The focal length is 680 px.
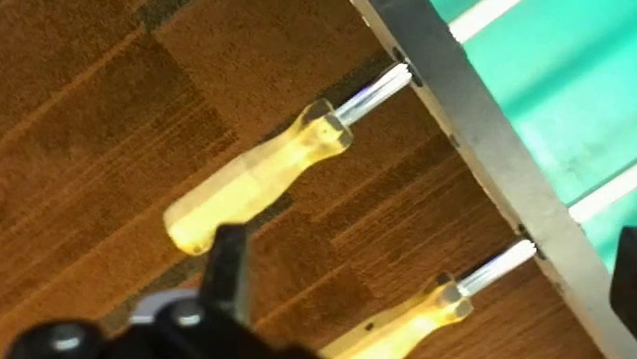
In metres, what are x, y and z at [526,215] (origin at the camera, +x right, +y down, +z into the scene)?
(0.132, 0.023, 0.434)

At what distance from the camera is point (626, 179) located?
0.464 m

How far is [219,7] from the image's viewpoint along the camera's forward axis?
3.953 feet

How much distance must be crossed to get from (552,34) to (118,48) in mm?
903

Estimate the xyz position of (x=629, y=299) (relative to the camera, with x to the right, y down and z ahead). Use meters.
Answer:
(0.069, 0.027, 0.154)

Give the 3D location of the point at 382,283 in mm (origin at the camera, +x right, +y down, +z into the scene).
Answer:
(136, 222, 1457)

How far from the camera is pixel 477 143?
0.416 metres

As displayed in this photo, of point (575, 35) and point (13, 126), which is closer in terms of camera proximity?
point (575, 35)

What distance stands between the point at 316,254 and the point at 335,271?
57 millimetres

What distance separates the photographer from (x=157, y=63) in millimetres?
1230

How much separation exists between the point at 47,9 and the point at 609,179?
101.1 cm

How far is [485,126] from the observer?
0.413 metres

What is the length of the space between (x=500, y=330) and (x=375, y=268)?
0.341m

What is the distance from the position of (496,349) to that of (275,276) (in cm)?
54.7

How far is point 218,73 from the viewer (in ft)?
4.113

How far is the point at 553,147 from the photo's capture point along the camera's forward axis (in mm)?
519

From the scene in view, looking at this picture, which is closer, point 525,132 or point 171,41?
point 525,132

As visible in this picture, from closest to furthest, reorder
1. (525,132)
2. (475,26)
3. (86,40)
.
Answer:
1. (475,26)
2. (525,132)
3. (86,40)

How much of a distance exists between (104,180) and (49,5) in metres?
0.343

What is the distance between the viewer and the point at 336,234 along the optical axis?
1402mm

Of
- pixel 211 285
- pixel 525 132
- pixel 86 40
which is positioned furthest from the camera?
pixel 86 40

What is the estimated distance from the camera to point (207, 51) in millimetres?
1234

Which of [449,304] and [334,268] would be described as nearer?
[449,304]
